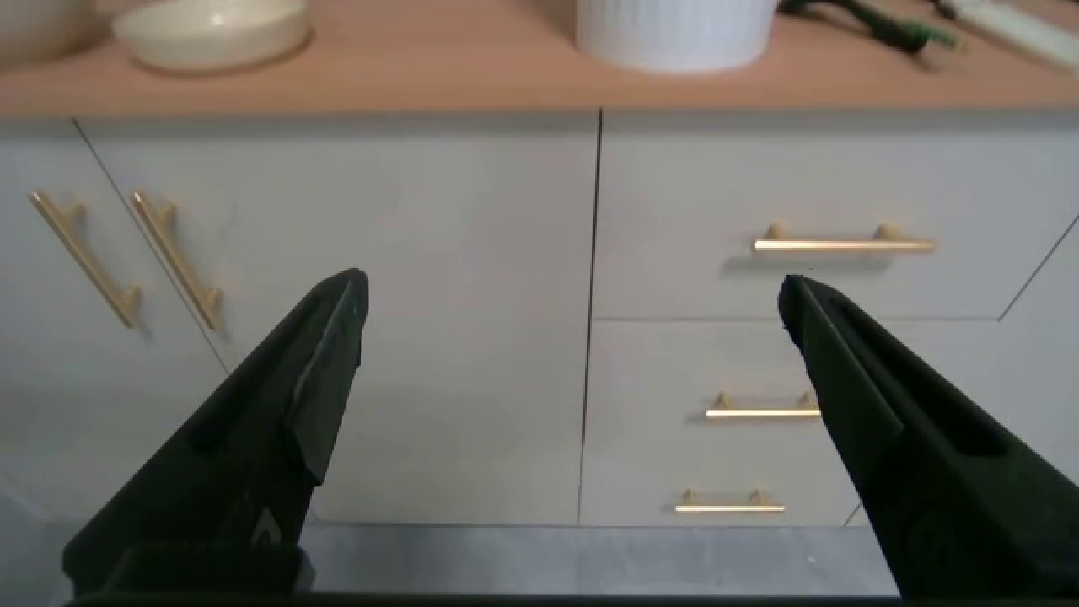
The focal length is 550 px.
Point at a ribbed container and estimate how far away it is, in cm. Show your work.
Location: (676, 31)
Edge pixels: (575, 36), (767, 36)
Span in pixels = 767 − 575 = 192 px
Actual span ≈ 13.5 cm
Distance = focal length × actual span ÷ span in pixels = 550 × 13.5 ÷ 192 = 38.7 cm
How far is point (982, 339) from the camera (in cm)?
56.4
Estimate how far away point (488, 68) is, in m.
0.385
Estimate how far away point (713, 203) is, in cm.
44.7
